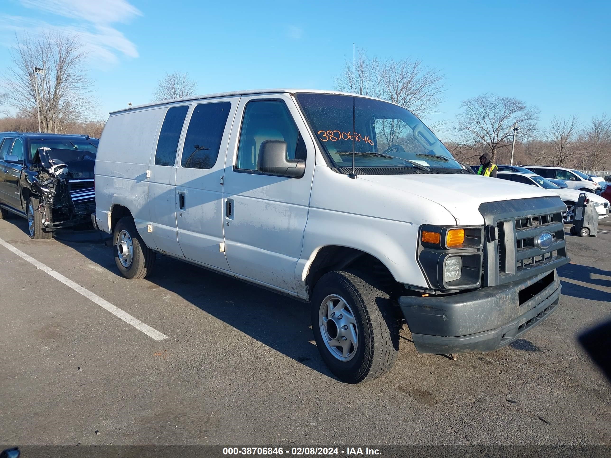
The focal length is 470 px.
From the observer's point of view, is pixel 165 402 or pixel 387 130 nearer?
pixel 165 402

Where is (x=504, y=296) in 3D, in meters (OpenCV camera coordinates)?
(1.33, 0.46, 3.13)

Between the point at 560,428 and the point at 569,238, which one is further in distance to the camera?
the point at 569,238

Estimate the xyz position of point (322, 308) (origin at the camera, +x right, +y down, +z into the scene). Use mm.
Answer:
(136, 628, 3705)

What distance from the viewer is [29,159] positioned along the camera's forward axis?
29.9ft

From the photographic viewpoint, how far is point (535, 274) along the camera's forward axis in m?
3.45

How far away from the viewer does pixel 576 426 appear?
9.98ft

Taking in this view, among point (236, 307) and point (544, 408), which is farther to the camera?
point (236, 307)

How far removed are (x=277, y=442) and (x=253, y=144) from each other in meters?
2.56

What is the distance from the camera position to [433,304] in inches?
119

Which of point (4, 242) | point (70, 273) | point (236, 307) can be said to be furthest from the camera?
point (4, 242)

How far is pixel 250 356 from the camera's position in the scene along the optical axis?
13.3ft

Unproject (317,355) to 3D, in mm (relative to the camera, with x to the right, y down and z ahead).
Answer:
(109, 1113, 4090)

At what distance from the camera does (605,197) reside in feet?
53.0

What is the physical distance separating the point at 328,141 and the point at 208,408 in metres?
2.21

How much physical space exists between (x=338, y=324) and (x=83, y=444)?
6.10ft

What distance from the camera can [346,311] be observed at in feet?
11.6

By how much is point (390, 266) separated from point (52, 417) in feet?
8.08

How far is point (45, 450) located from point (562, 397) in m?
3.48

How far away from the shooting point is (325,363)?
12.4 feet

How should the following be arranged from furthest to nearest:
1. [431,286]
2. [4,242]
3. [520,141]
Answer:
[520,141], [4,242], [431,286]

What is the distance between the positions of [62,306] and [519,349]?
483cm

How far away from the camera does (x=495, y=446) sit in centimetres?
284
